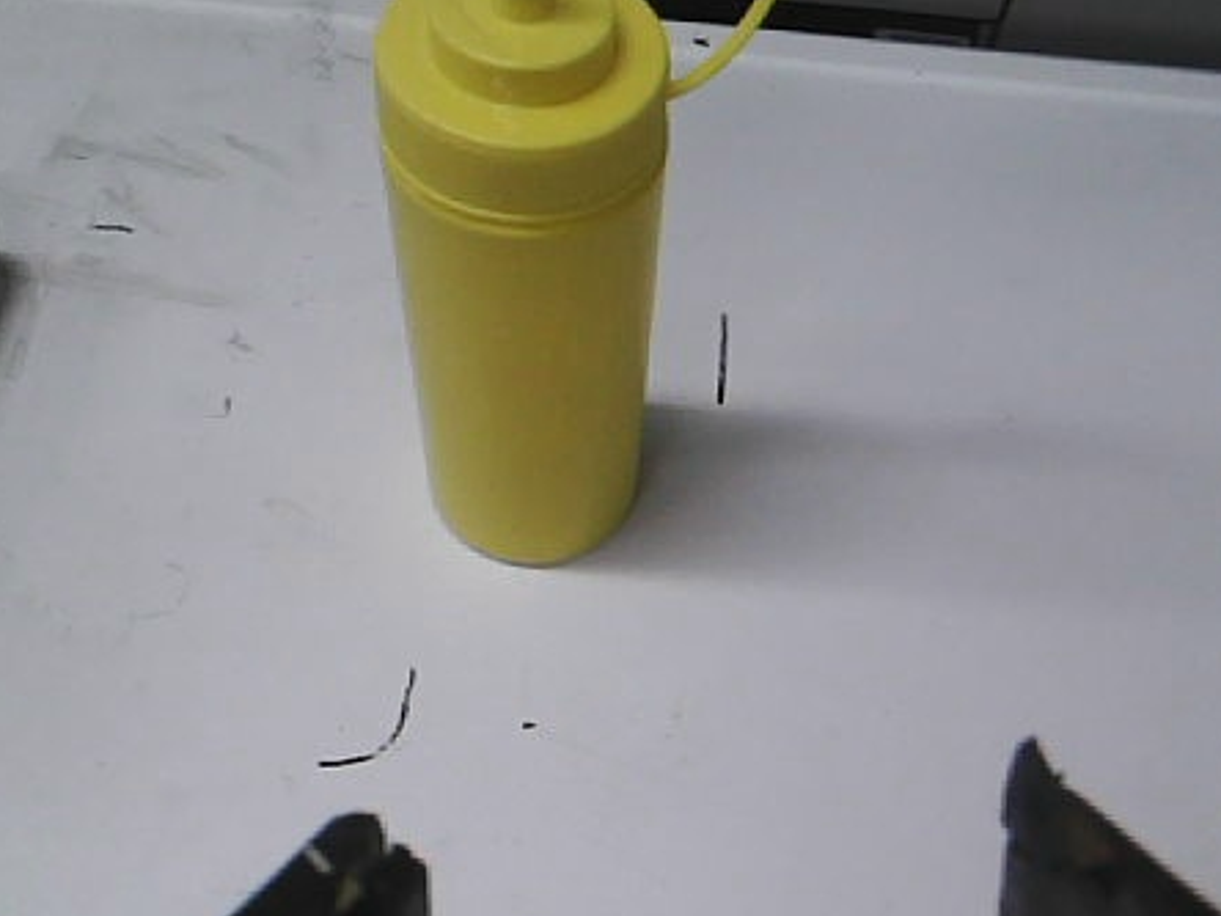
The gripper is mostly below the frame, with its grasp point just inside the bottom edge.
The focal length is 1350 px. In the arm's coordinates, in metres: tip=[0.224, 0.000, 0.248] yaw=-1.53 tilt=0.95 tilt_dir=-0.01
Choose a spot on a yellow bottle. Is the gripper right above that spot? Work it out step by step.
Yellow bottle: pixel (526, 83)
Spot straight below the gripper: below the picture
Gap right in the picture ≈ -0.028 m
Gap up in the picture ≈ 0.182 m
Picture right, in the arm's axes = (cos(yaw), sin(yaw)) = (cos(-1.53), sin(-1.53)) = (0.041, -0.999)
Picture up, in the arm's axes = (-sin(yaw), cos(yaw)) = (0.999, 0.041)
Move = gap right · picture right + gap up · picture up = -0.028 · (0.041, -0.999) + 0.182 · (0.999, 0.041) = (0.181, 0.035) m
Goal = tip + move = (0.224, 0.000) + (0.181, 0.035) = (0.405, 0.035) m
Distance to move = √(0.181² + 0.035²) = 0.184 m
Lined up (within 0.02 m)? 0.184 ≥ 0.02, so no
